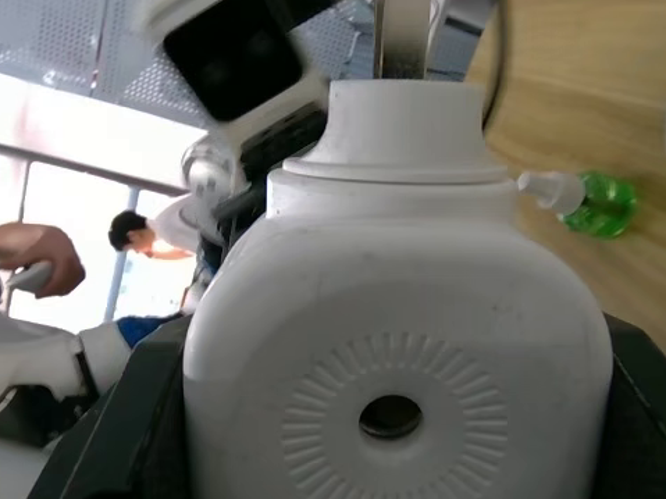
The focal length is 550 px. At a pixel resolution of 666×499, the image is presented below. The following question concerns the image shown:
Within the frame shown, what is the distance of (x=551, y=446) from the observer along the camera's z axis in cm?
7.1

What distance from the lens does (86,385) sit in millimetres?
345

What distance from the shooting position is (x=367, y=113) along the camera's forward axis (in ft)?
0.234

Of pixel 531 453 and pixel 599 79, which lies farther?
pixel 599 79

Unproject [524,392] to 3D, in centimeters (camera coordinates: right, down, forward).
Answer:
(2.5, 1.9, 6.9)

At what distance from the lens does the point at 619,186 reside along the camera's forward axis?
37.1cm

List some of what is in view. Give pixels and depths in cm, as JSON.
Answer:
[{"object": "capped bottle", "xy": [588, 198], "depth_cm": 36.4}, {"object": "heater", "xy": [391, 387], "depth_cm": 7.0}]

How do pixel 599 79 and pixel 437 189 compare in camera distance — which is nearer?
pixel 437 189

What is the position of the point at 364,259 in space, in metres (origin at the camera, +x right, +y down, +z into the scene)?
(0.004, 0.001, 0.066)

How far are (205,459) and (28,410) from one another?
30.8cm

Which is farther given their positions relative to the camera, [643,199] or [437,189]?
[643,199]

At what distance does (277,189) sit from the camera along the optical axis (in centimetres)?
7.9

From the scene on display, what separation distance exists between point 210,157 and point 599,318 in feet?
0.825

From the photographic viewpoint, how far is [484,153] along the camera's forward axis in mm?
76

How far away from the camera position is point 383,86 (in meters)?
0.070

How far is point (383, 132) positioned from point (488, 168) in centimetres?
1.6

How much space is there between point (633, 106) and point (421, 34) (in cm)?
38.5

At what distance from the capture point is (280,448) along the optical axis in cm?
7.1
